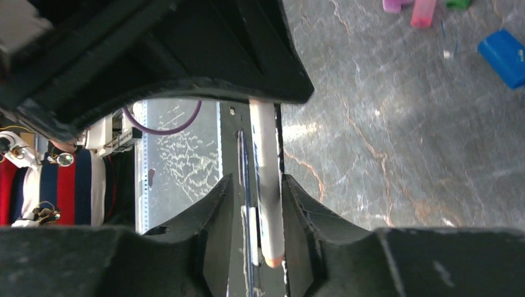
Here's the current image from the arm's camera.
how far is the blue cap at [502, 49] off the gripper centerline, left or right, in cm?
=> 13.3 right
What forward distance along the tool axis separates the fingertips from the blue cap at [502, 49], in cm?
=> 5.2
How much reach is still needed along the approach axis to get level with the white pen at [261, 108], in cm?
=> 1.9
